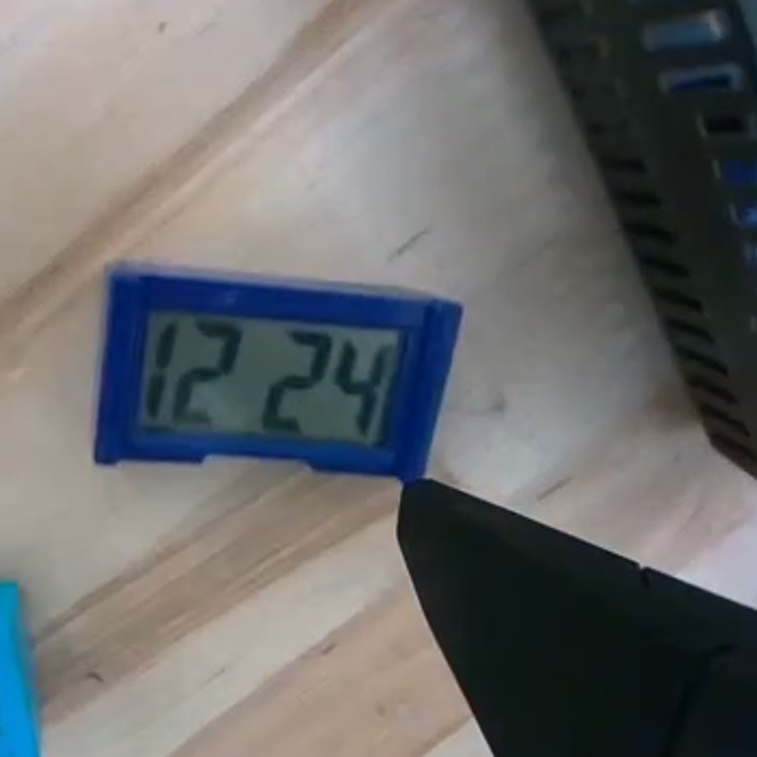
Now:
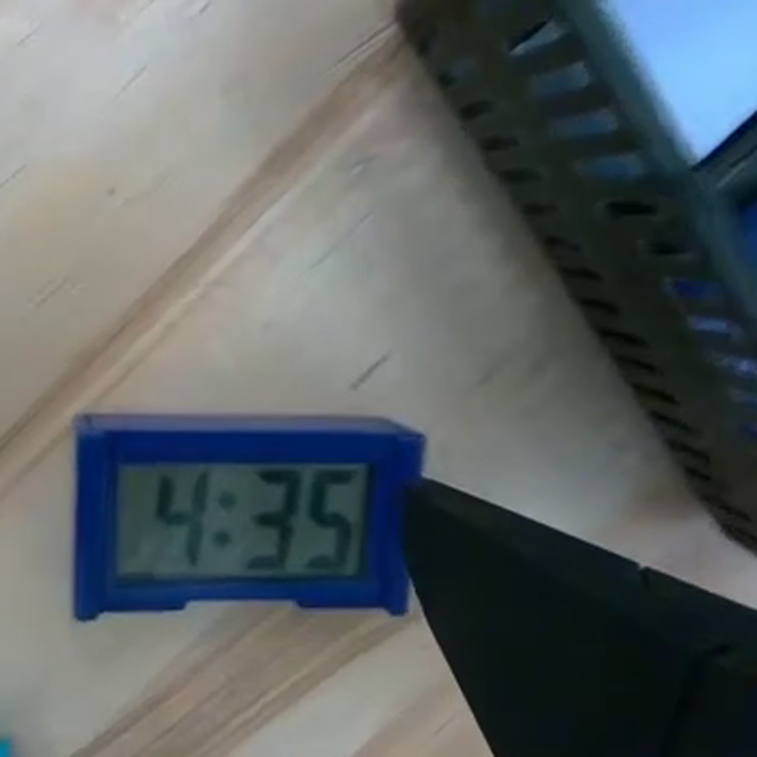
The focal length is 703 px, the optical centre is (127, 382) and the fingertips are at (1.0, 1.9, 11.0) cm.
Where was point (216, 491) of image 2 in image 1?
[246, 348]
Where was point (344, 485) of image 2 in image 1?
[375, 353]
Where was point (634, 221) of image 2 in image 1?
[699, 98]
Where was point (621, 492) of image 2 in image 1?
[625, 395]
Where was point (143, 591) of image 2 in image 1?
[164, 441]
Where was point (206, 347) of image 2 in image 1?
[246, 203]
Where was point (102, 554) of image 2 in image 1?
[126, 401]
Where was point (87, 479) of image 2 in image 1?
[117, 324]
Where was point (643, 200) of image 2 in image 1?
[716, 72]
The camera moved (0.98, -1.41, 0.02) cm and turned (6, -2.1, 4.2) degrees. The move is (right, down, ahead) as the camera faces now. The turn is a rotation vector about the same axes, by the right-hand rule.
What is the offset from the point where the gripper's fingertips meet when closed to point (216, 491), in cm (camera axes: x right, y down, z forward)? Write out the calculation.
Match in image 1: (246, 348)
Lens distortion: small
Without the rotation = (246, 348) rotated by (-6, 2.1, -4.2) degrees = (273, 412)
Parallax in y = 412 - 491 = -79 px
Pixels from centre = 412 - 382 = 30 px
Depth = (focal length × move down - pixels from centre × move ahead) / parallax = (703 × (-1.41) - 30 × 0.02) / (-79) = (-991.23 - 0.6) / (-79) = -991.83 / (-79) = 12.6 cm
Right of the camera = (x - centre x) × depth / focal length = (216 - 127) × 12.6 / 703 = 1.6 cm
Down from the camera = (y - centre y) × depth / focal length = (491 - 382) × 12.6 / 703 = 2.0 cm
From the fingertips = (right, down, depth) - fingertips = (1.6, 2.0, 12.6) - (1.0, 1.9, 11.0) = (0.6, 0.1, 1.6) cm
If I closed now, would that point be between the fingertips? no
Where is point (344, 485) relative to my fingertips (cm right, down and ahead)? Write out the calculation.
Match in image 1: (375, 353)
Lens distortion: small
Without the rotation = (375, 353) rotated by (-6, 2.1, -4.2) degrees = (404, 407)
Parallax in y = 407 - 485 = -78 px
Pixels from centre = 407 - 382 = 25 px
Depth = (focal length × move down - pixels from centre × move ahead) / parallax = (703 × (-1.41) - 25 × 0.02) / (-78) = (-991.23 - 0.5) / (-78) = -991.73 / (-78) = 12.7 cm
Right of the camera = (x - centre x) × depth / focal length = (344 - 127) × 12.7 / 703 = 3.9 cm
Down from the camera = (y - centre y) × depth / focal length = (485 - 382) × 12.7 / 703 = 1.9 cm
From the fingertips = (right, down, depth) - fingertips = (3.9, 1.9, 12.7) - (1.0, 1.9, 11.0) = (2.9, 0.0, 1.7) cm
If I closed now, would that point be between the fingertips? no
